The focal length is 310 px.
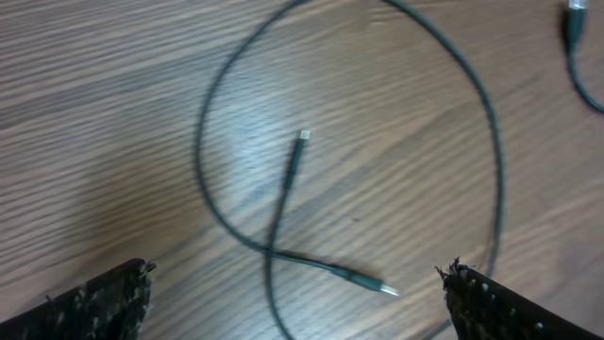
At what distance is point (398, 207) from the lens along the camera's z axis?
0.236m

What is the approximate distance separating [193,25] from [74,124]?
9.2cm

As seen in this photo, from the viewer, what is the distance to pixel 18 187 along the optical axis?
168 mm

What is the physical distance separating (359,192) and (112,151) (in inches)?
6.42

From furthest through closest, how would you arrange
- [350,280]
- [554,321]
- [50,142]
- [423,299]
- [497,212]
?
[497,212], [423,299], [350,280], [50,142], [554,321]

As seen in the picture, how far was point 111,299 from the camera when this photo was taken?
0.077 metres

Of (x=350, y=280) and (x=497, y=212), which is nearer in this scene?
(x=350, y=280)

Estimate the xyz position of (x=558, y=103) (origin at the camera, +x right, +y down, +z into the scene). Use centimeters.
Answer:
(23.9, -6.3, 28.4)

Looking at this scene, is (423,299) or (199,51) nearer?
(199,51)

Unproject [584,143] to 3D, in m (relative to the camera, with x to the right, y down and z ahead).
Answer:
(0.273, -0.027, 0.295)

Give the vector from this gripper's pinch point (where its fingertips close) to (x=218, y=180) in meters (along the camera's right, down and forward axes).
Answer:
(-0.054, -0.027, 0.103)

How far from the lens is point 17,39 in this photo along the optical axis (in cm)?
16.7

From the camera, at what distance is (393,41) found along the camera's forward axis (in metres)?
0.233

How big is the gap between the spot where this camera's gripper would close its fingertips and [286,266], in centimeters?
12.1

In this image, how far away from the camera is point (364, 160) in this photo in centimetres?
22.8

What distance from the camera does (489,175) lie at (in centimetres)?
26.2

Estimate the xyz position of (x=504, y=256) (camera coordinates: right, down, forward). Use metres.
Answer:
(0.177, 0.075, 0.268)

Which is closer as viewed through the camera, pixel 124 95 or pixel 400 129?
pixel 124 95

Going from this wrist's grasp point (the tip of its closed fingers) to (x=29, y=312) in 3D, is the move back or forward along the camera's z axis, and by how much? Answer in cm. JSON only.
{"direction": "back", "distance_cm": 3.4}

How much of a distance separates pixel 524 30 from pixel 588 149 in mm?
135

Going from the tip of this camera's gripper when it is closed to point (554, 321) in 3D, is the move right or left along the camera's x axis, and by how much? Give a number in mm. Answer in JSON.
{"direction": "right", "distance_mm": 52}

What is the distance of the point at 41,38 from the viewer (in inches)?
6.70

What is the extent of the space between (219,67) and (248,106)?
0.030 metres

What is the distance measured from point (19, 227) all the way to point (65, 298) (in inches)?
5.78

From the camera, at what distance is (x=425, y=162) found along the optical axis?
0.243 meters

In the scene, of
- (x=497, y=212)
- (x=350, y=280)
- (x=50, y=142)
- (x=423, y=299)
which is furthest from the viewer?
(x=497, y=212)

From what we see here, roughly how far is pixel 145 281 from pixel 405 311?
0.681 ft
